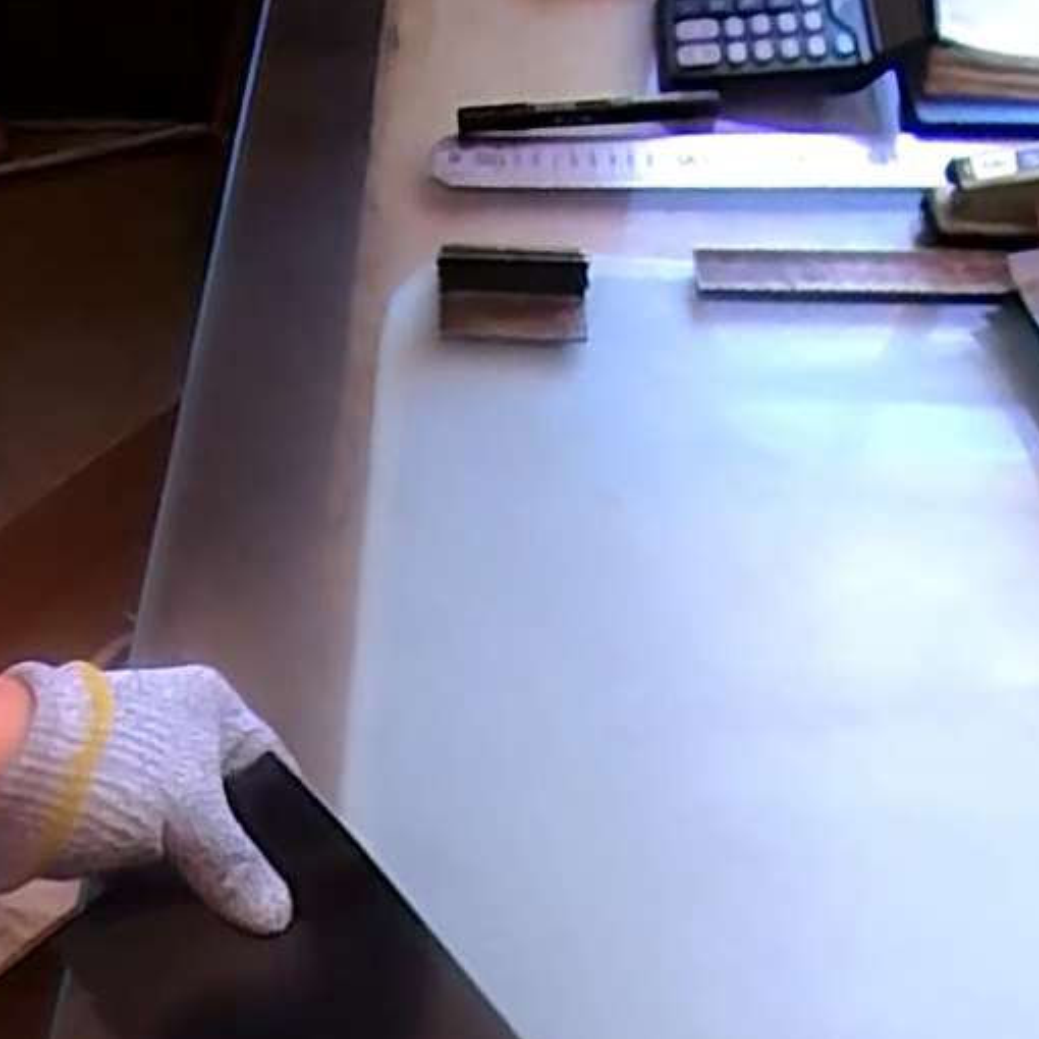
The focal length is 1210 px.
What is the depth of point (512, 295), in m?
0.580
